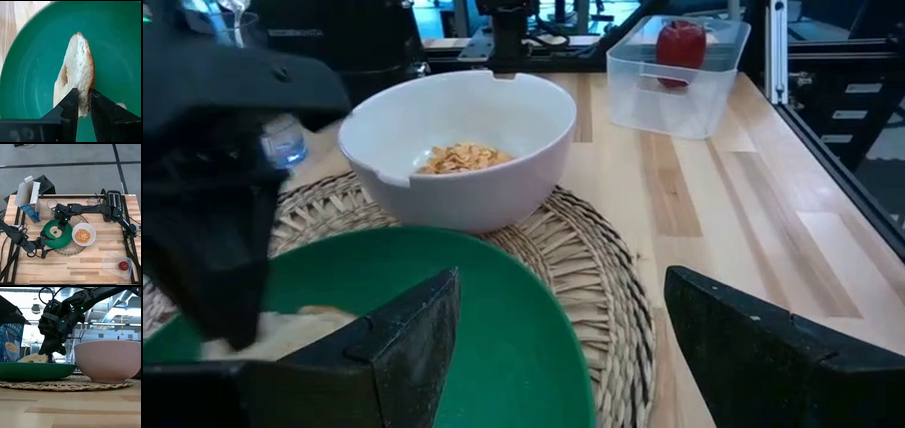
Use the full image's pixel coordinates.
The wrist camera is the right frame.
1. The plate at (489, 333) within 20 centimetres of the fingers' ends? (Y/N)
Y.
